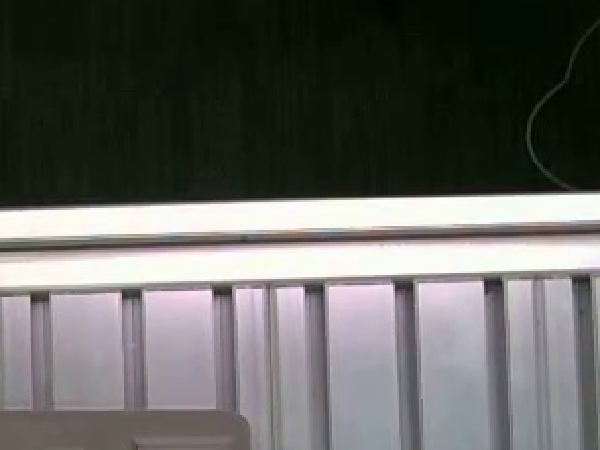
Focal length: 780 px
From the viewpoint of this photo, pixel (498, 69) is 129 centimeters away.
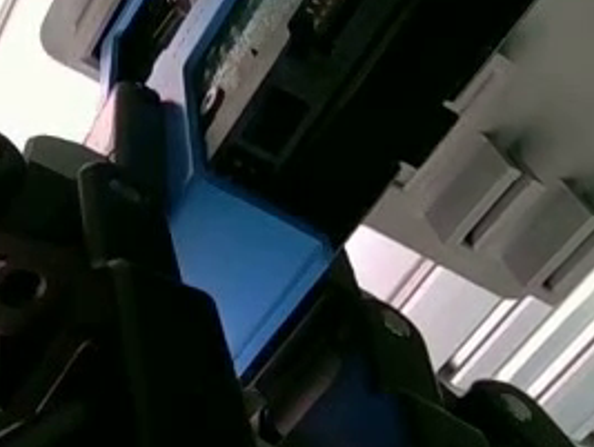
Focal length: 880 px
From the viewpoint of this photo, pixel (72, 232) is 11 centimeters away.
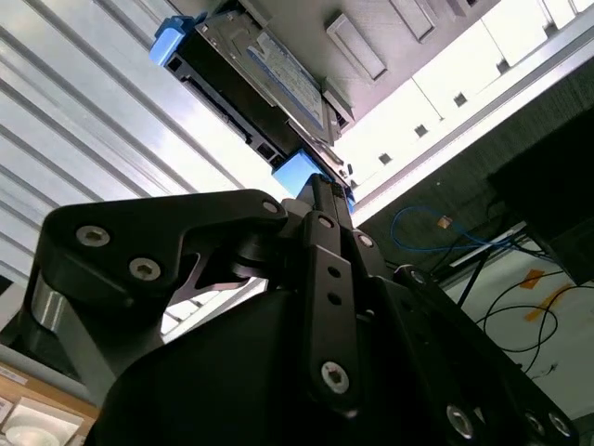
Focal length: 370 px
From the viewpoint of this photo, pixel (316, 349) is 7 centimeters away.
